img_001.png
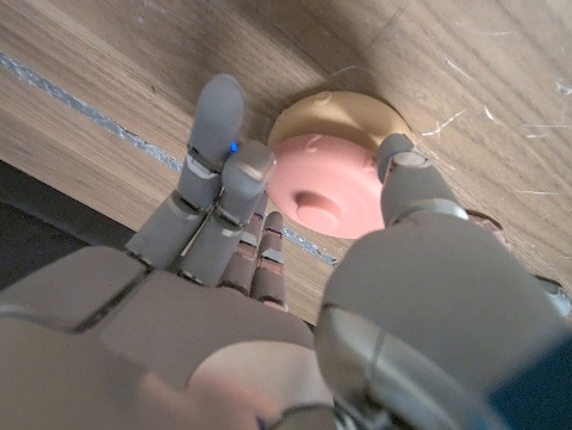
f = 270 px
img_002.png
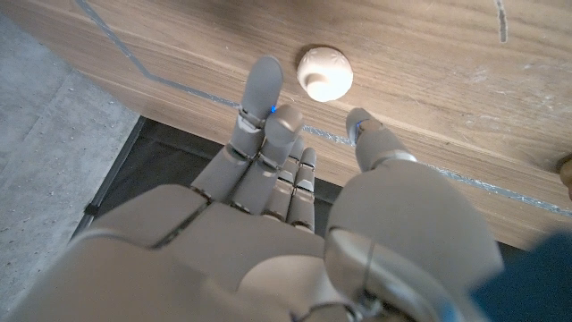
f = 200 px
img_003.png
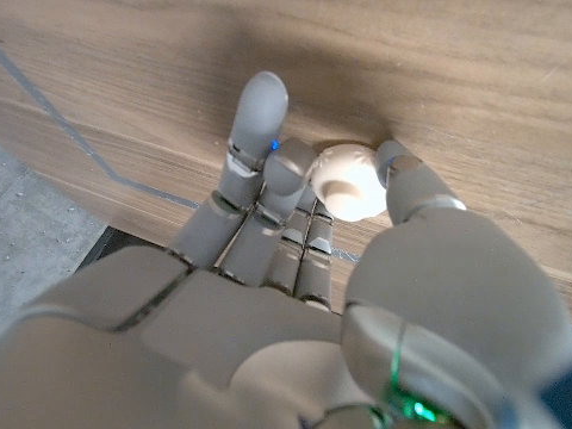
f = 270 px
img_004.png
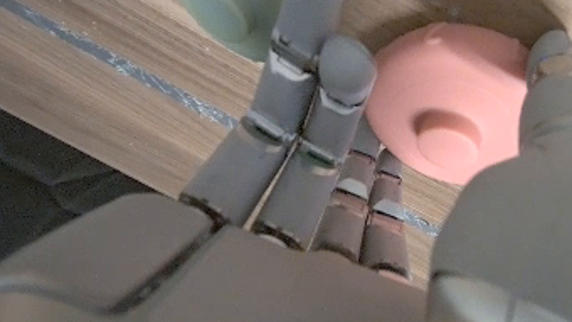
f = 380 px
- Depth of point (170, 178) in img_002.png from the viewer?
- Approximately 536 millimeters
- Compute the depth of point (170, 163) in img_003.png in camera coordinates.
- Approximately 188 millimeters
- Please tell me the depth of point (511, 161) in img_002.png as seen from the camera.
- Approximately 218 millimeters
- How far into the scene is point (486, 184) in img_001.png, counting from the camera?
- Approximately 173 millimeters
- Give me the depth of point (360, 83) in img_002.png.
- Approximately 190 millimeters
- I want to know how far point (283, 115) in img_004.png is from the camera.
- Approximately 103 millimeters
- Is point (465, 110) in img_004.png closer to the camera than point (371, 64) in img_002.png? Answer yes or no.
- Yes
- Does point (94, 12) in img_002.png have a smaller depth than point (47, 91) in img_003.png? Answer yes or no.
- No
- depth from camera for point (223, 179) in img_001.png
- Approximately 93 millimeters
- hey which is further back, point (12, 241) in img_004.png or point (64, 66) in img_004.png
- Point (12, 241) in img_004.png
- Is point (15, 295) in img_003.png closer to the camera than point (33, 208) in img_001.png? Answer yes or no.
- No
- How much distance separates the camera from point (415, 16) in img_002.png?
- Approximately 125 millimeters
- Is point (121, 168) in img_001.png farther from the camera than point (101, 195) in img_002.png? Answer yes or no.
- No
